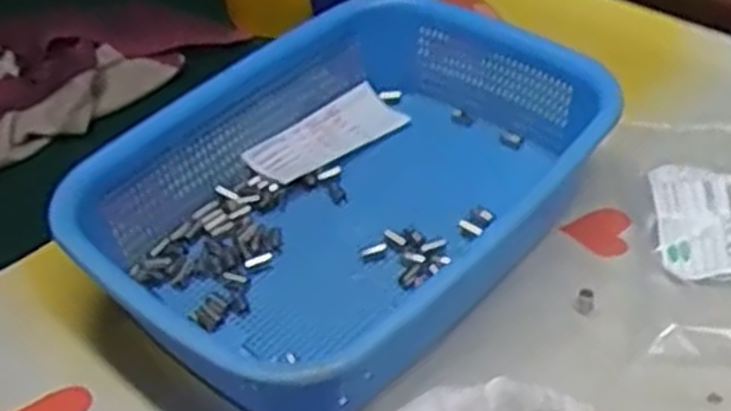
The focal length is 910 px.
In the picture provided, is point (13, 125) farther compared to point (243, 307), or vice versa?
point (13, 125)

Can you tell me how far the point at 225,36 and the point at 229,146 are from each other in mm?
192

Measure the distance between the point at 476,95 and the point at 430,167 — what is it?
6.5cm

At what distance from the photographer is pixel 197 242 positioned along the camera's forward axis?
1.756 ft

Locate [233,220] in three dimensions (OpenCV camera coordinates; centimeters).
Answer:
(-7.9, 0.9, 54.4)

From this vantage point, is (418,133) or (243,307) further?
(418,133)

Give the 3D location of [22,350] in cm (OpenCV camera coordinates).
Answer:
(-19.3, 8.2, 51.2)

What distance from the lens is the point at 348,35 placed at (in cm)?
61.4

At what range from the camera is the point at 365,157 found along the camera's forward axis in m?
0.582

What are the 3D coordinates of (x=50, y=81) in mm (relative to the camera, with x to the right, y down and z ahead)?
(-231, -91, 669)

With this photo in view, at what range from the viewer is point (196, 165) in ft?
1.832

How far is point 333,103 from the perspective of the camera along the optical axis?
61.5 cm

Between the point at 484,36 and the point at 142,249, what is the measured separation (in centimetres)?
26.5

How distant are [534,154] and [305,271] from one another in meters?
0.165

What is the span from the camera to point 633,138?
1.881 ft

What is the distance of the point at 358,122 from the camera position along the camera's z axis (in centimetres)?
60.4

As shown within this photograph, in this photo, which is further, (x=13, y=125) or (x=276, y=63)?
(x=13, y=125)

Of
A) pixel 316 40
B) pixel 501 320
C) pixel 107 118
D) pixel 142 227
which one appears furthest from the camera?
pixel 107 118

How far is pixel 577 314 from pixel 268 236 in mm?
180

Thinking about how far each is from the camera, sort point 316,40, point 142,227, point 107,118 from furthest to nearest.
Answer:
point 107,118, point 316,40, point 142,227

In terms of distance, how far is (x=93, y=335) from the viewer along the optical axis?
1.710 feet

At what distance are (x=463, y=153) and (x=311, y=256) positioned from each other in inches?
5.08

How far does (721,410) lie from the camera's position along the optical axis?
1.405 ft
